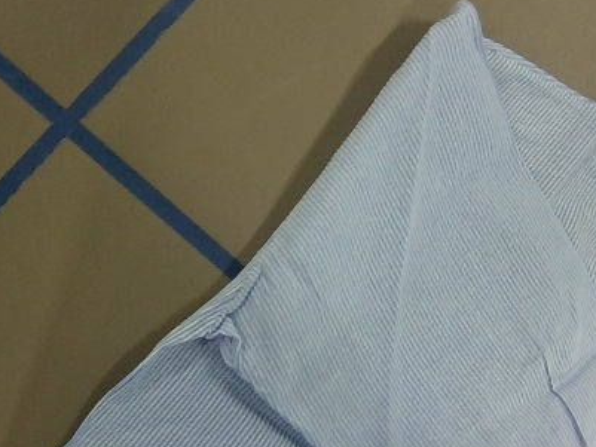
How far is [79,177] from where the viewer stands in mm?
335

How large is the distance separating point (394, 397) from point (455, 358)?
4.2cm

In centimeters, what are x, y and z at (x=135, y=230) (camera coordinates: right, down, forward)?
(-8.1, 0.4, 34.2)

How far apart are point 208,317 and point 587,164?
255 mm

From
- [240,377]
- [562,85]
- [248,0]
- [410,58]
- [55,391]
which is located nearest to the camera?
[55,391]

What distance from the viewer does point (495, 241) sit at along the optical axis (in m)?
0.412

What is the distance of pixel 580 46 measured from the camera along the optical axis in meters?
0.448

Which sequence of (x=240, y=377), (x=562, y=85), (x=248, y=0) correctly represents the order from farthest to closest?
(x=562, y=85)
(x=248, y=0)
(x=240, y=377)

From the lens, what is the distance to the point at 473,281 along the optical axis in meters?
0.405

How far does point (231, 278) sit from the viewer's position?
35.8 centimetres

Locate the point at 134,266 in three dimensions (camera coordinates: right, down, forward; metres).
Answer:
(-0.082, 0.022, 0.340)

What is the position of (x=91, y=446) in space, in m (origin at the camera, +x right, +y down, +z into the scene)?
(-0.099, 0.107, 0.323)

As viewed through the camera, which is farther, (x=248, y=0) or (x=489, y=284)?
(x=489, y=284)

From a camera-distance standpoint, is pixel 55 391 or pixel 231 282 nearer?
pixel 55 391

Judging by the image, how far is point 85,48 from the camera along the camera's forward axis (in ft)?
1.124

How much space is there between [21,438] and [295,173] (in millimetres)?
192

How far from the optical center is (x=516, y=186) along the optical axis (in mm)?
421

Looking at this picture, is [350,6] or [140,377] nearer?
[140,377]

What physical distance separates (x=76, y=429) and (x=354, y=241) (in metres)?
0.173

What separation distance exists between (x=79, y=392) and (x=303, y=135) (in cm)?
17.7

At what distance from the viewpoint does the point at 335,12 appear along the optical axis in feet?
1.287

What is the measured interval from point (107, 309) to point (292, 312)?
0.310 ft

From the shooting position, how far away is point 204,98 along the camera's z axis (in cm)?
36.1
